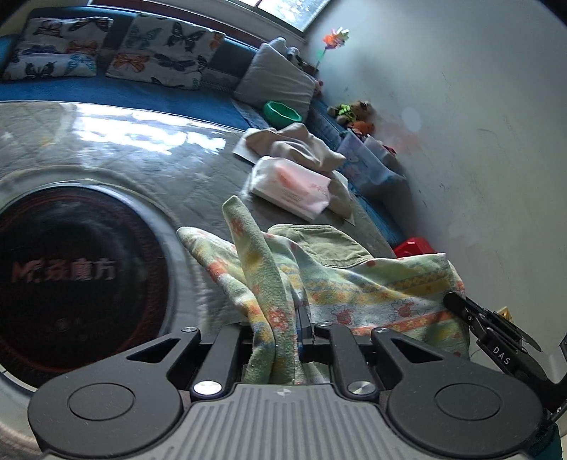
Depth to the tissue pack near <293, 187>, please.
roughly 0.43 meters

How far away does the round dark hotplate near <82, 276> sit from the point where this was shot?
roughly 0.21 meters

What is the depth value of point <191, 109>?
roughly 1.29 meters

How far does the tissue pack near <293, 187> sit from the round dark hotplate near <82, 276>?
roughly 0.34 meters

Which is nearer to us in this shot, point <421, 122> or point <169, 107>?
point <169, 107>

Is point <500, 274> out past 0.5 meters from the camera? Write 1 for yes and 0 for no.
1

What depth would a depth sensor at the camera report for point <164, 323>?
roughly 0.24 meters

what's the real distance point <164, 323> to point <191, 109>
roughly 1.43 meters

